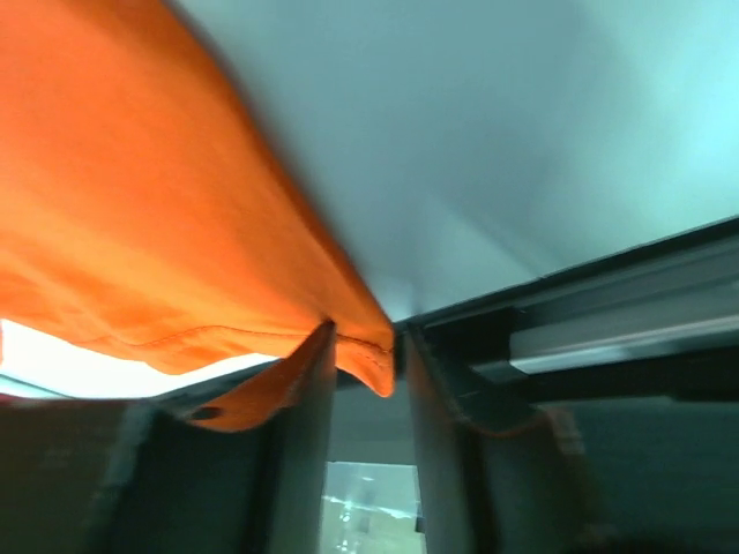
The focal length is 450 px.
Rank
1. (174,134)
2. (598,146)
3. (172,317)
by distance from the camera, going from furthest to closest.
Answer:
(172,317) → (174,134) → (598,146)

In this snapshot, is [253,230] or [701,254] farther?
[253,230]

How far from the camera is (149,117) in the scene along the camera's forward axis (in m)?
0.09

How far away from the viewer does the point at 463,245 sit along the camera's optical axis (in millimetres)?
98

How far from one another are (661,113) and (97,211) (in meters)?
0.13

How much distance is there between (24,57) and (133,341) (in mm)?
121

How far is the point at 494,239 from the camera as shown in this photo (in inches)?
3.71

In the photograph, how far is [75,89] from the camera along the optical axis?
87 millimetres

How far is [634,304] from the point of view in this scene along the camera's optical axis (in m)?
0.09

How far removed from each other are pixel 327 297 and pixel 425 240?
0.04 m

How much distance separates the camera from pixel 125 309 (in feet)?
0.54

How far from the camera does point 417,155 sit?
0.261 ft

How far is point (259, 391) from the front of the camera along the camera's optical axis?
3.56 inches

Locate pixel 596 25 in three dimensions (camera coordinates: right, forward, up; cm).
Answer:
(2.8, 5.6, 3.2)

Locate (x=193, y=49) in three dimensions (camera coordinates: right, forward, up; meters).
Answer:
(-0.030, 0.075, 0.039)

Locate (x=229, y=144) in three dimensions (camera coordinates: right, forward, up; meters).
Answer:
(-0.029, 0.091, 0.027)

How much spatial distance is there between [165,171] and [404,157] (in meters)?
0.06

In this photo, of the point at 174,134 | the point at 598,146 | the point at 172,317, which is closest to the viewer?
the point at 598,146

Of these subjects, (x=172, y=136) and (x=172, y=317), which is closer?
(x=172, y=136)

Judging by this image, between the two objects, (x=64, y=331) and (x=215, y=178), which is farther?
(x=64, y=331)

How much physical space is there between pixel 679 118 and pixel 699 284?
3.6cm

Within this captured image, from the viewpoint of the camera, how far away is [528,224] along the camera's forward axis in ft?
0.29
